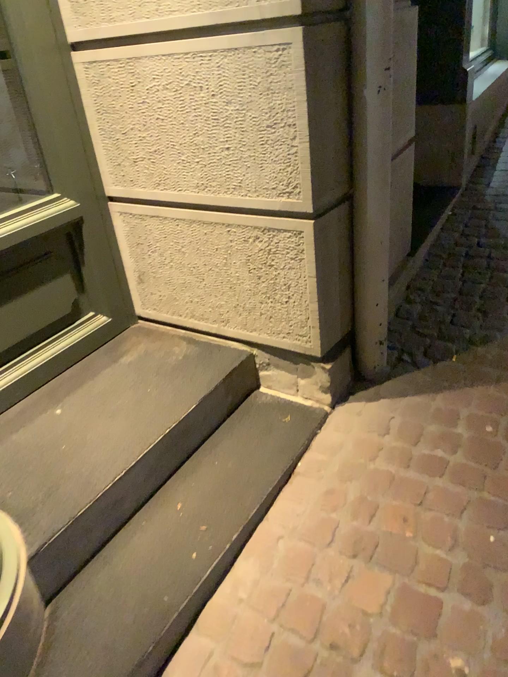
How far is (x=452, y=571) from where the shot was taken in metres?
1.34

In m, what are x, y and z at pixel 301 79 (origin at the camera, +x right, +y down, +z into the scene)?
(0.12, -0.63, 1.39)

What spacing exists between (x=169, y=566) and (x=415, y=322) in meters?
1.31

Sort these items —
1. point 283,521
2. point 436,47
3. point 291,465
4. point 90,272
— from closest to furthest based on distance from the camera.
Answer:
point 283,521, point 291,465, point 90,272, point 436,47

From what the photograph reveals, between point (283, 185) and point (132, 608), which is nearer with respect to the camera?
point (132, 608)

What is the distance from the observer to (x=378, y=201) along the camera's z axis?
5.39ft

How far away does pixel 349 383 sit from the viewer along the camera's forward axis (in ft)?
6.30

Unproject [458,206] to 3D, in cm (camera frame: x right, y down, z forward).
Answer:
(112, -68, 305)

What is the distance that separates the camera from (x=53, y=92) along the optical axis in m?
1.71

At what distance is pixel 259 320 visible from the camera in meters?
1.86

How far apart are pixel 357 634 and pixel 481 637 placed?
27 centimetres

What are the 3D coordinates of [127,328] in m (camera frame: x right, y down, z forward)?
(-0.49, -0.01, 2.16)

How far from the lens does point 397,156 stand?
166 centimetres

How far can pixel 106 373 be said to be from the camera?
192 centimetres

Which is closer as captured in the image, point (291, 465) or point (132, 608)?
point (132, 608)

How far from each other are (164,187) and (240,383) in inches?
27.6

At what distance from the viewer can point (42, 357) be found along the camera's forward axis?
73.8 inches

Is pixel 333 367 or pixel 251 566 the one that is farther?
pixel 333 367

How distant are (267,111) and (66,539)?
1206 millimetres

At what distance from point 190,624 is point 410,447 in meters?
0.80

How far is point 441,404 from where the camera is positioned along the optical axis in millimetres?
1809

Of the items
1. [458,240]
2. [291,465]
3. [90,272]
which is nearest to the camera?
[291,465]

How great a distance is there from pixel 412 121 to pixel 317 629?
2538mm
